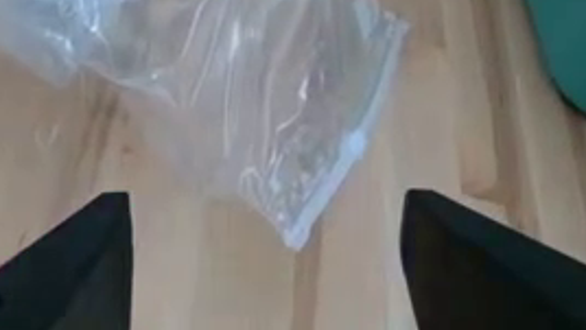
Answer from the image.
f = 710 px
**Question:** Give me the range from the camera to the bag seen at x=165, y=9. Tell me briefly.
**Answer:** 15.0 in or so.

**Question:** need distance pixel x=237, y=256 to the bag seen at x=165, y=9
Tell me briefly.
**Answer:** 5.7 in or so.

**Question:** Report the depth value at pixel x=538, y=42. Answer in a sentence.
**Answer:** Its depth is about 18.7 in.

